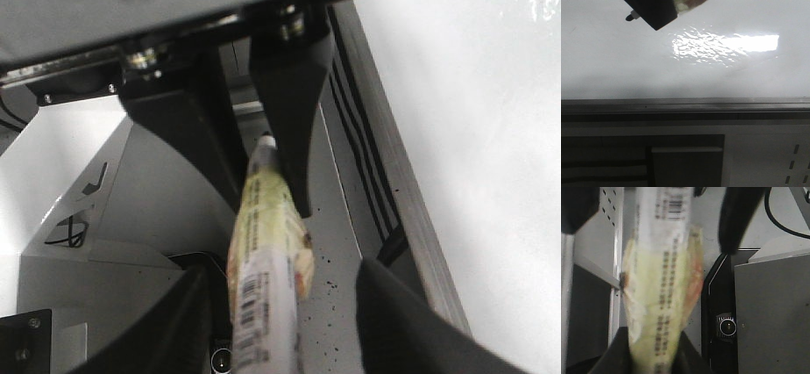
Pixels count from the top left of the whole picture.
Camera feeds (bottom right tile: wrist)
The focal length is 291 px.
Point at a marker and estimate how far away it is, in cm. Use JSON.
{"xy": [663, 286], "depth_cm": 8.4}
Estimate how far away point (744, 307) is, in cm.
79.6
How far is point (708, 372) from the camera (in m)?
0.08
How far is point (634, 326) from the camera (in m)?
0.09
